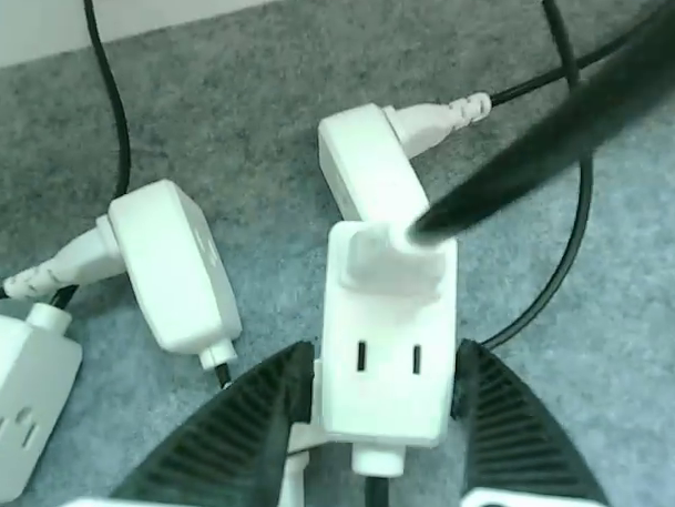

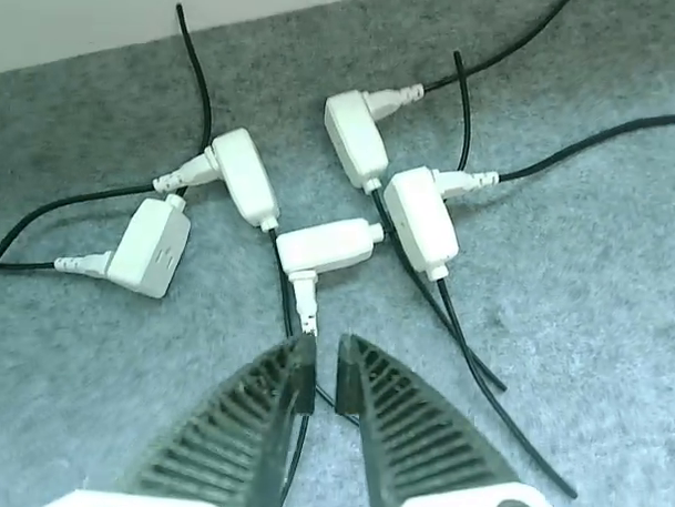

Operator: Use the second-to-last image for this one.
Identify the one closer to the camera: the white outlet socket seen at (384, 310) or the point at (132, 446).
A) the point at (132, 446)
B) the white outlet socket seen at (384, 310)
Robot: B
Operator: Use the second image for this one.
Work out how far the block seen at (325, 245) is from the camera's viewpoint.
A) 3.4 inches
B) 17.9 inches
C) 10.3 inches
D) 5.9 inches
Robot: C
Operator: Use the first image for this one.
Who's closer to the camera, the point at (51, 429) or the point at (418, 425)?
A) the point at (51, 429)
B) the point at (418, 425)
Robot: B
